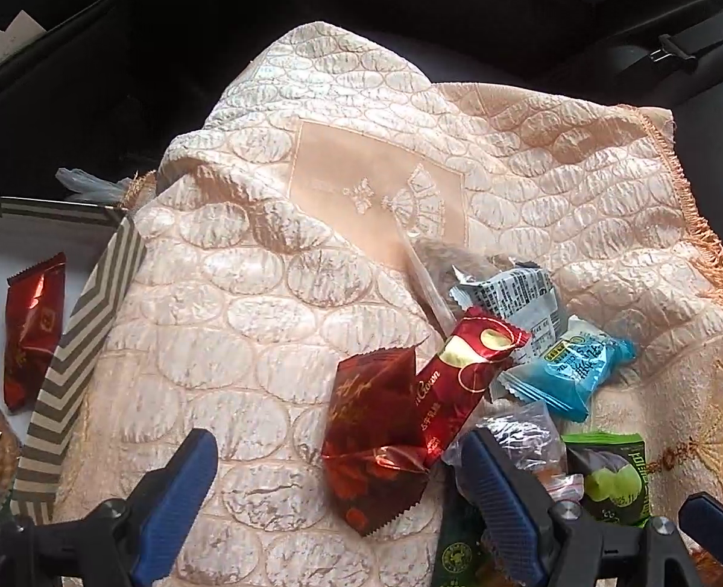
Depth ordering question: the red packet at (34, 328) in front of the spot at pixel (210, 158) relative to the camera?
Yes.

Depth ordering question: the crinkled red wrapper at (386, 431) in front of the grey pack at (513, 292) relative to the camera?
Yes.

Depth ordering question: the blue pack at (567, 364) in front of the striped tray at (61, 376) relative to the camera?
No.

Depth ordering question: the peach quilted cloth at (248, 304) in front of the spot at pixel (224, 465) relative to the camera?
No.

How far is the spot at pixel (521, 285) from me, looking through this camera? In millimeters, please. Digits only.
185

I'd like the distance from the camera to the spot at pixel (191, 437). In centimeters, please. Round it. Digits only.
10

